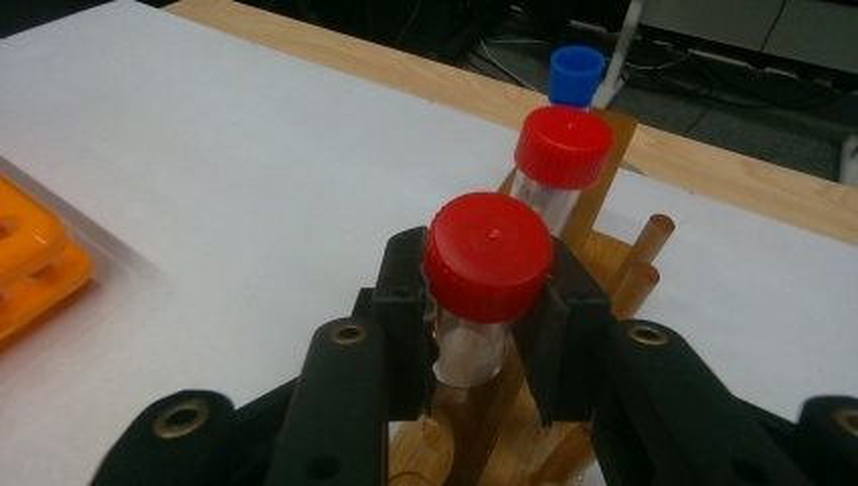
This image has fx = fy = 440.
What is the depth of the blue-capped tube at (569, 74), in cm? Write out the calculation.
Real size ≈ 1.6 cm
Edge pixels: (549, 71), (599, 79)
Apparent size = √((599 − 549)² + (79 − 71)²) = 51 px
Distance = focal length × real size / apparent size = 440 × 1.6 / 51 = 13.8 cm
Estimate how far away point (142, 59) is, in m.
0.395
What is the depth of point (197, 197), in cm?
27.6
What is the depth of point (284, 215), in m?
0.267
